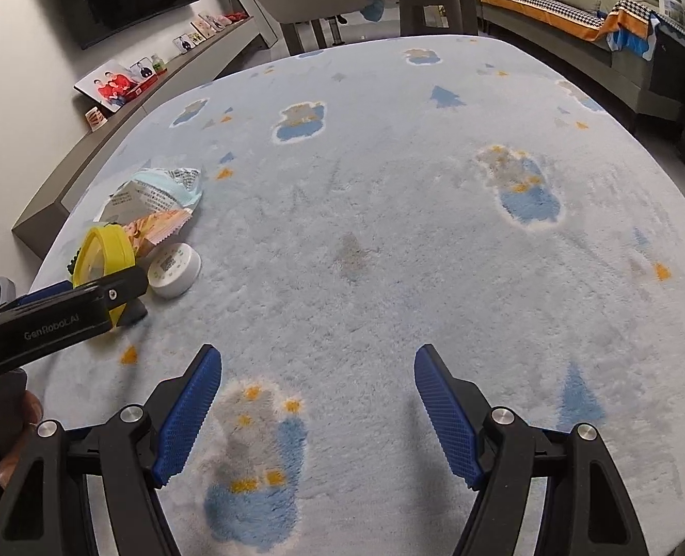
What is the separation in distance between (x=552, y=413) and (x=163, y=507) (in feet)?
0.613

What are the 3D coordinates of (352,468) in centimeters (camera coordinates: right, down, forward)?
(0.5, 7.8, 11.3)

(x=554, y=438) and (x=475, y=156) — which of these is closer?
(x=554, y=438)

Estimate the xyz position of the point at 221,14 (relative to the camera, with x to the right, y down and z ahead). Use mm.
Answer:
(-1035, -2396, 1959)

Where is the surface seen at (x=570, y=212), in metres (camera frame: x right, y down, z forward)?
(0.148, -0.041, 0.163)

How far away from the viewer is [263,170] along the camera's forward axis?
24.5 cm

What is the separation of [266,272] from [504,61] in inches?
16.80

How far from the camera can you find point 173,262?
18.6cm

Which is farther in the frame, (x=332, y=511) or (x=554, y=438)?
(x=332, y=511)

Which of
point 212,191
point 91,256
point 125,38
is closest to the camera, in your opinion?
point 91,256

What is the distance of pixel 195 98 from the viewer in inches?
17.00

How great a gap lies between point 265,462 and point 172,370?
0.250ft

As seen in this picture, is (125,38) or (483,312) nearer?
(483,312)

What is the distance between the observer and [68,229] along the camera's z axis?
0.935ft

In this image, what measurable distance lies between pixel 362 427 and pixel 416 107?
0.272 m

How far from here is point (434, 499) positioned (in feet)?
0.324

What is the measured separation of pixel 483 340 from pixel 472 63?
38.0 centimetres

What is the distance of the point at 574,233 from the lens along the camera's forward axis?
0.154 m

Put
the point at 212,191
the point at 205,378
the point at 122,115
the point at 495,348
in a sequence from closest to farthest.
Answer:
the point at 205,378 < the point at 495,348 < the point at 212,191 < the point at 122,115

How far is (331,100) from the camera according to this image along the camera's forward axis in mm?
302

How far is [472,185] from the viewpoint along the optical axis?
191 mm

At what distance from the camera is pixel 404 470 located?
10.9 centimetres

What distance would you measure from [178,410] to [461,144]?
0.802 feet
